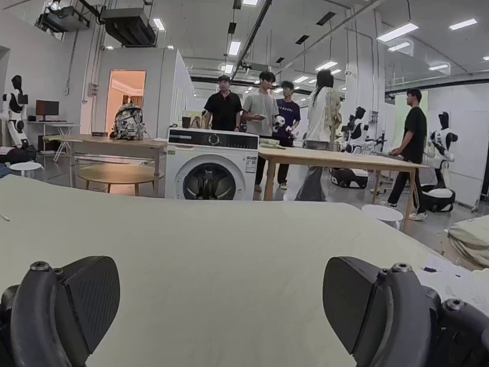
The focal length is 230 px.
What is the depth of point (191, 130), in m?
1.393
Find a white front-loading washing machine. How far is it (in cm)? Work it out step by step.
Location: (208, 164)
Edges: (166, 162), (256, 168)
Size in pixels = sqrt((256 - 166)^2 + (168 - 162)^2) = 90 px
Actual size ≈ 57.9 cm
Distance = focal length * actual size / size in pixels = 230 * 57.9 / 90 = 148.0 cm
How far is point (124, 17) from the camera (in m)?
4.348
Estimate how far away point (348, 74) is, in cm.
599.1
